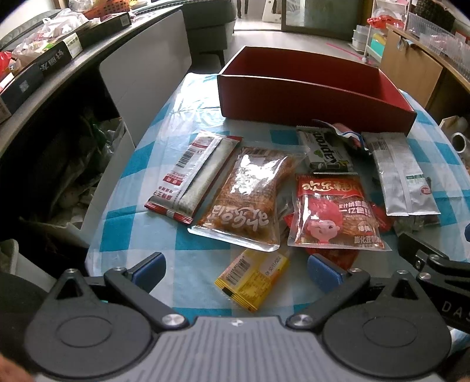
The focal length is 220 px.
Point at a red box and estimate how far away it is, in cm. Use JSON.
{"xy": [311, 97], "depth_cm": 24.9}
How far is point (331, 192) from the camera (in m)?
0.202
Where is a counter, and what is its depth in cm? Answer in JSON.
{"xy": [141, 217], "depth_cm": 23.2}
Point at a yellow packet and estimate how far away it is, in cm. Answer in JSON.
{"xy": [253, 274], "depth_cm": 18.6}
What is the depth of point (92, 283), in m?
0.077
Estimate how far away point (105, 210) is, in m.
0.257
